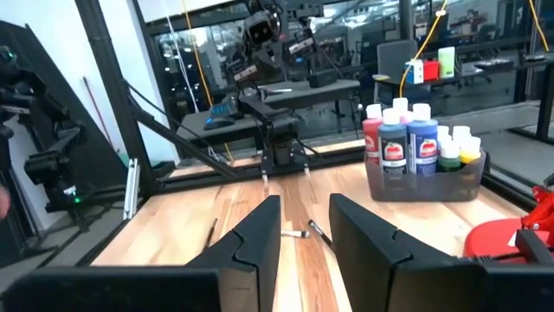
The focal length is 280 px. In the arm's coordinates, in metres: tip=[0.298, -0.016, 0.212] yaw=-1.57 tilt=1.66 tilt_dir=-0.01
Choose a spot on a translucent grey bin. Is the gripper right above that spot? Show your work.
Translucent grey bin: at (423, 180)
Going straight down, the gripper lands: below the image
Gap right in the image ≈ 0.207 m
Gap up in the image ≈ 0.359 m
Image right, in the arm's axes = (cos(yaw), sin(yaw)) = (cos(-1.57), sin(-1.57)) = (0.001, -1.000)
Image up, in the arm's axes = (-sin(yaw), cos(yaw)) = (1.000, 0.001)
Move = gap right × image right + gap up × image up = 0.207 × (0.001, -1.000) + 0.359 × (1.000, 0.001) = (0.359, -0.207) m
New position = tip + move = (0.298, -0.016) + (0.359, -0.207) = (0.657, -0.223) m
Length of the move = √(0.359² + (-0.207)²) = 0.414 m
Lined up (within 0.02 m)? 0.414 ≥ 0.02, so no
